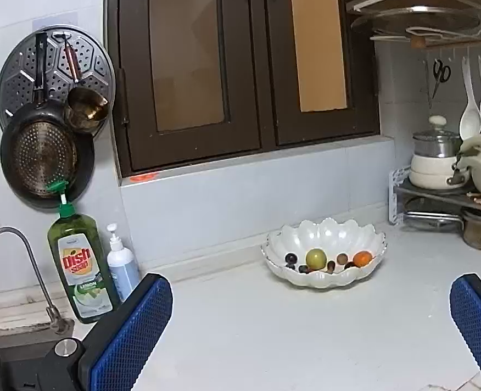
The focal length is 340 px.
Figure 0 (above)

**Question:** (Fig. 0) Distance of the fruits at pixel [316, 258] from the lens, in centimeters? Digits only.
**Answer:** 73.5

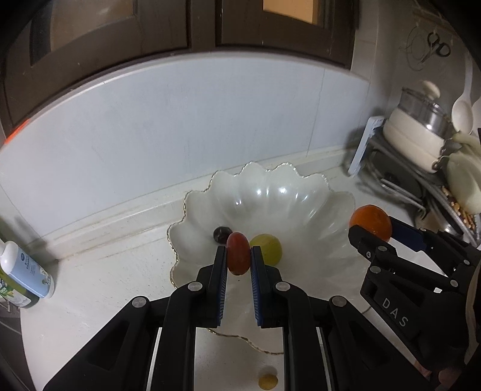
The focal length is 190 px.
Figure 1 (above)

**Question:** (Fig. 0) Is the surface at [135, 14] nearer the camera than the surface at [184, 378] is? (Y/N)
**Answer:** N

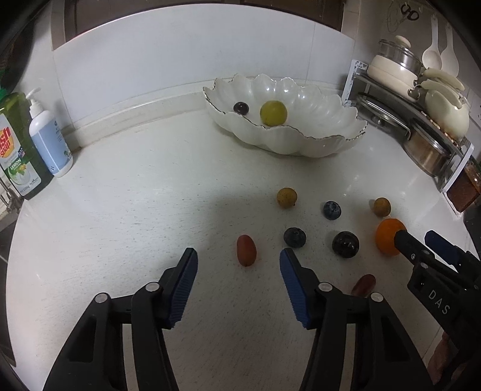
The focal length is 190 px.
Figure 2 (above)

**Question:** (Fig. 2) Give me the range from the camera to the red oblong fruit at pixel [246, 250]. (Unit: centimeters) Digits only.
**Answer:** 15.8

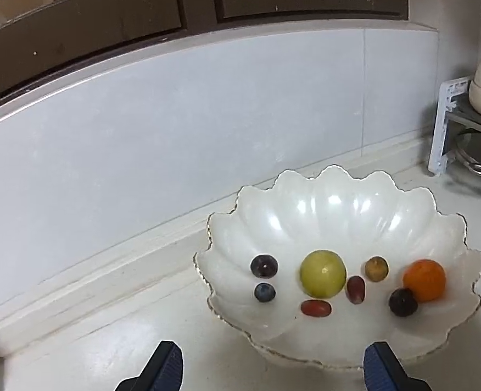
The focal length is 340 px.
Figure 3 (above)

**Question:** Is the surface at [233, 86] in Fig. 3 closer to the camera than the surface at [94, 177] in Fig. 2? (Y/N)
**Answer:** N

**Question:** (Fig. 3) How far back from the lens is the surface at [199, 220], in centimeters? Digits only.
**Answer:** 40.5

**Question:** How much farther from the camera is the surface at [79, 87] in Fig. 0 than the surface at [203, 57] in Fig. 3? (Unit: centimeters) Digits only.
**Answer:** 27.7

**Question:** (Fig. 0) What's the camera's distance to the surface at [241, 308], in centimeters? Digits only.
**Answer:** 66.1

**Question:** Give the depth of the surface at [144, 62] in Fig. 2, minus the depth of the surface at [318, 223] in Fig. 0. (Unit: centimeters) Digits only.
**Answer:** -66.5

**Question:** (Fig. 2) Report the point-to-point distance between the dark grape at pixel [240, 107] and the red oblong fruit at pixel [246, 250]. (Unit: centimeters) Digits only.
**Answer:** 26.8

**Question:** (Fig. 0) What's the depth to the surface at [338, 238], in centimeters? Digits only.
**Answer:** 83.1

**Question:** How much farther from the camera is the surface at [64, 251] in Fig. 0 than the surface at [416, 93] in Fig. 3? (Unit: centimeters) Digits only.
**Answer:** 10.8

